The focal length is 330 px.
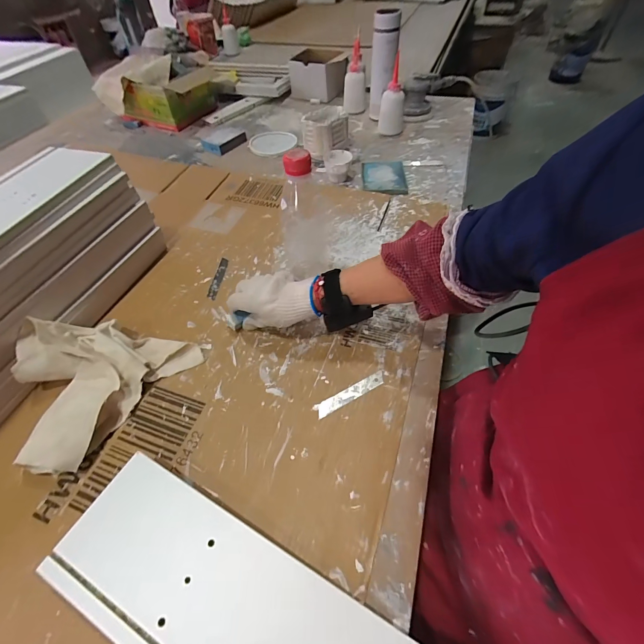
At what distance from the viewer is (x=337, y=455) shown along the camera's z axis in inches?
15.04

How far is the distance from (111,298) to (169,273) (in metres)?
0.097

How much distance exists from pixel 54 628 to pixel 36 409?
251mm

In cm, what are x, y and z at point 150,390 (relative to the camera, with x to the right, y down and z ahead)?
(-23.0, 9.2, 44.4)

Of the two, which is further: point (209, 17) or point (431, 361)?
point (209, 17)

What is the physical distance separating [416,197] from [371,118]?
412 millimetres

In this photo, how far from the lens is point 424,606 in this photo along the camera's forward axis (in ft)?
1.207

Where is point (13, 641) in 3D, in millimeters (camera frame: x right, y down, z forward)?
(-277, 286, 298)

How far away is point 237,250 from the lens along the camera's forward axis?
61.6 cm

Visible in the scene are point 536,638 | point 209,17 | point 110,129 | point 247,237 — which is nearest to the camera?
point 536,638

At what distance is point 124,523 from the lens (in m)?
0.321

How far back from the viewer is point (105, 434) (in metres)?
0.408

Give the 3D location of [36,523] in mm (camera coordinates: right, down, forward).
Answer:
(-304, 215, 354)

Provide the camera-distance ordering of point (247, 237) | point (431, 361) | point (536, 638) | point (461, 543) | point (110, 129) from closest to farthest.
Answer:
point (536, 638) → point (461, 543) → point (431, 361) → point (247, 237) → point (110, 129)

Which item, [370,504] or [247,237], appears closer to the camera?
[370,504]

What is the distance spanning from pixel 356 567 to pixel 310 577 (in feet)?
0.150

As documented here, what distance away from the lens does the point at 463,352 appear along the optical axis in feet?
4.494

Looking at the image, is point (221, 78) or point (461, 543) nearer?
point (461, 543)

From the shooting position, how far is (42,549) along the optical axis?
1.110 ft

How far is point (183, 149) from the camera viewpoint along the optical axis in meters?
0.898

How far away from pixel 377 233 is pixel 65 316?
52.0 centimetres

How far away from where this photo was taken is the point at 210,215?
27.50 inches

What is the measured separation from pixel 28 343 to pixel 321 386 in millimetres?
380
